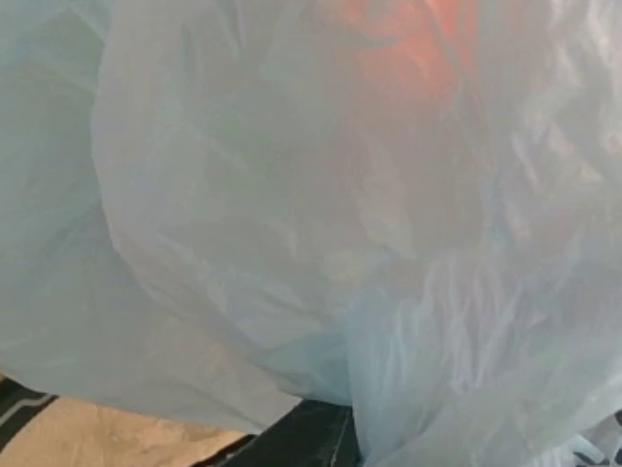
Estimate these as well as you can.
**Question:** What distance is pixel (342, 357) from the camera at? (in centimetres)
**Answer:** 10.5 cm.

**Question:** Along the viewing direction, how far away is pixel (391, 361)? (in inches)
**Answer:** Maybe 3.7 in.

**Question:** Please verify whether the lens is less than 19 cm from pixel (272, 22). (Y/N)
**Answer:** Y

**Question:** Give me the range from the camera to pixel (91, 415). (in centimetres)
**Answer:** Its depth is about 32.8 cm.

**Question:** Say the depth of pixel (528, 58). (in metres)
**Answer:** It's 0.085 m away.

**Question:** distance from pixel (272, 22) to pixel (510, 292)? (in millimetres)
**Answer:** 48 mm

